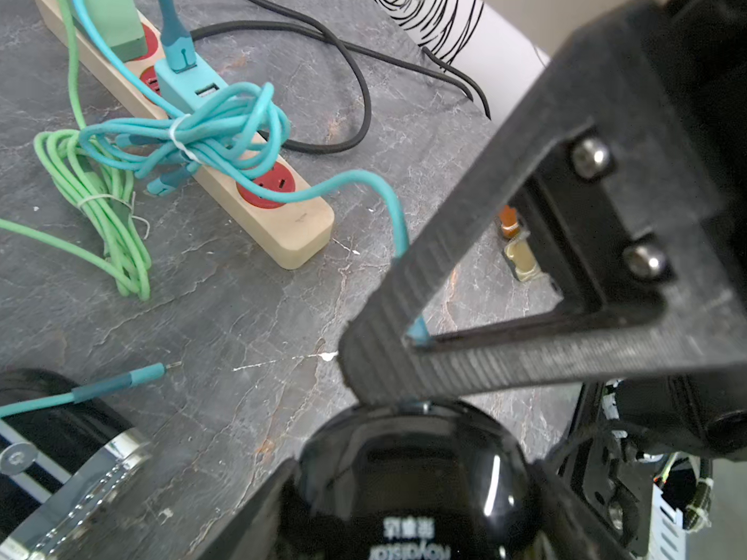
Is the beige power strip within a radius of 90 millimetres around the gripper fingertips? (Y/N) N
